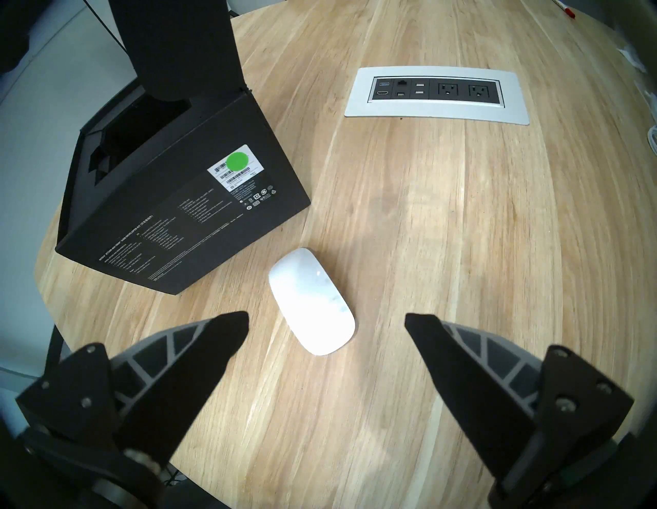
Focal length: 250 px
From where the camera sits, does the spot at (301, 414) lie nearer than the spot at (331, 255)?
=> yes
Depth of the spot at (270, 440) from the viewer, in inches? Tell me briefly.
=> 8.4 inches.
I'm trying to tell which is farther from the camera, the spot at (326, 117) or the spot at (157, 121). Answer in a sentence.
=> The more distant is the spot at (326, 117).
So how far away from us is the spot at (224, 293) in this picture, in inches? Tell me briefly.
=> 11.3 inches.
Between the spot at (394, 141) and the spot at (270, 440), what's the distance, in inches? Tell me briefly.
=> Estimated: 14.2 inches.
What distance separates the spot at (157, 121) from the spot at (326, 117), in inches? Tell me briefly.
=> About 9.0 inches, straight-line.
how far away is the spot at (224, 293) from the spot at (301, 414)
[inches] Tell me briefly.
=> Somewhere around 6.1 inches.
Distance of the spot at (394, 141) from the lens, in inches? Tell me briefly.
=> Depth: 12.1 inches.
